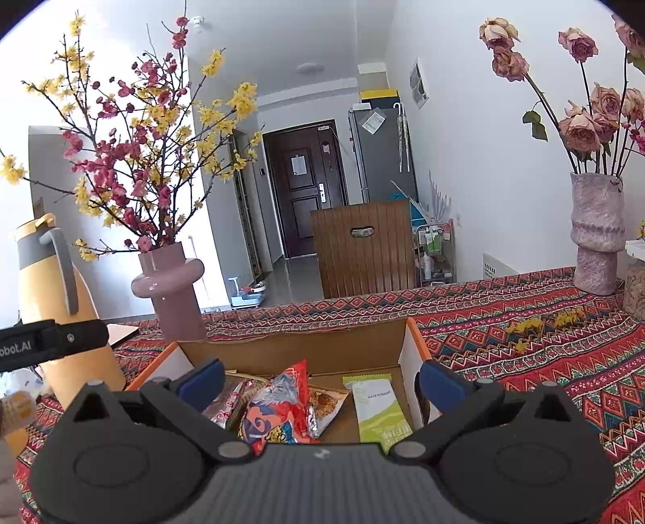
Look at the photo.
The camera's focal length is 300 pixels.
> What's the distance to the surface at (120, 265) from the camera position? No need to be exact. Say it as you would aloud.
Two hundred seventy-six centimetres
> which one is more distant the surface at (358, 219) or the surface at (212, 65)
The surface at (358, 219)
> distance camera the surface at (384, 104)
No need to be exact. Say it as you would aloud.
Two hundred fifty-nine centimetres
> the depth at the surface at (109, 302)? No need to be exact. Say it as you would aloud.
Two hundred ninety-three centimetres
> What's nearer the camera in this picture, the surface at (361, 412) or the surface at (367, 50)?
The surface at (361, 412)
> What's the spatial distance between the surface at (120, 265) and the surface at (212, 65)? No need to be exact. Say it as you would aloud.
Three hundred ten centimetres
